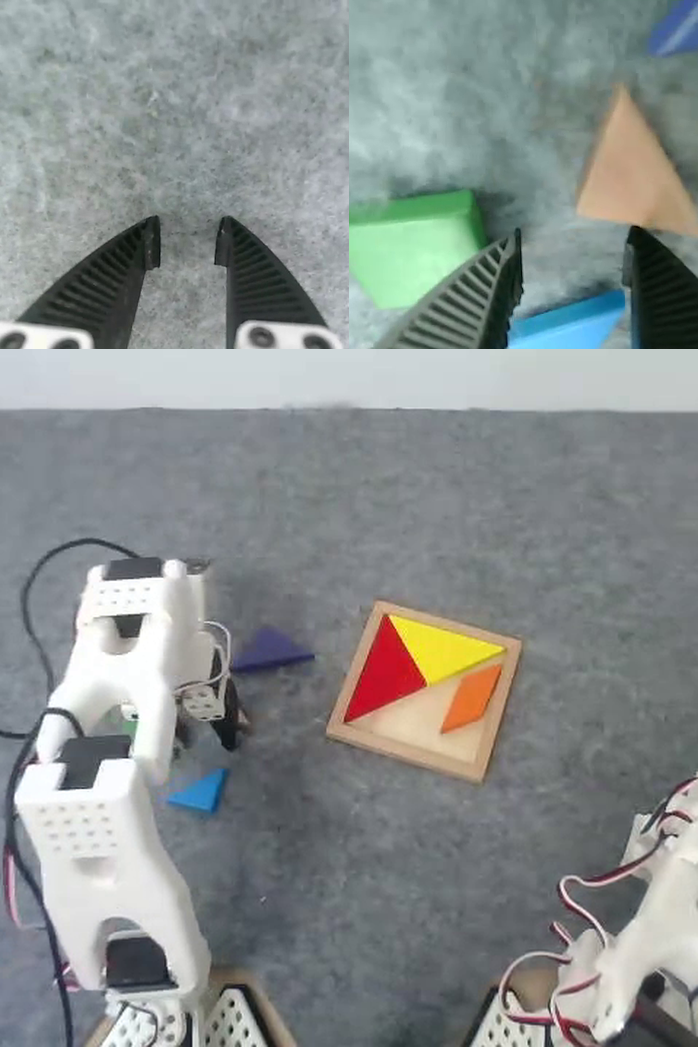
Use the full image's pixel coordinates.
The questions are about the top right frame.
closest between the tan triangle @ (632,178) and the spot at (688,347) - the spot at (688,347)
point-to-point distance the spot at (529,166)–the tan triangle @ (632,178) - 25 mm
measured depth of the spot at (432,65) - 86 mm
